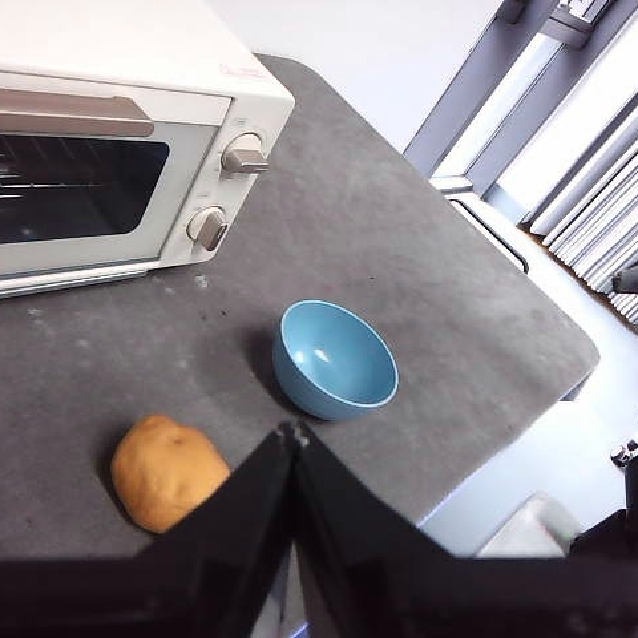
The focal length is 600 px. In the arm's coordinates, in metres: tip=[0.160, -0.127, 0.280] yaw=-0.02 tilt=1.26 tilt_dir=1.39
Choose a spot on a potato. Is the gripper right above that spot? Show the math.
Potato: at (166, 471)
Going straight down, the gripper lands: below the picture
Offset right in the picture ≈ 0.024 m
Offset up in the picture ≈ 0.154 m
Picture right, in the arm's axes = (cos(yaw), sin(yaw)) = (cos(-0.02), sin(-0.02)) = (1.000, -0.020)
Picture up, in the arm's axes = (-sin(yaw), cos(yaw)) = (0.020, 1.000)
Move = offset right × picture right + offset up × picture up = 0.024 × (1.000, -0.020) + 0.154 × (0.020, 1.000) = (0.027, 0.154) m
Target = tip + move = (0.160, -0.127) + (0.027, 0.154) = (0.187, 0.027) m
Distance to move = √(0.027² + 0.154²) = 0.156 m
Lined up (within 0.02 m)? 0.156 ≥ 0.02, so no
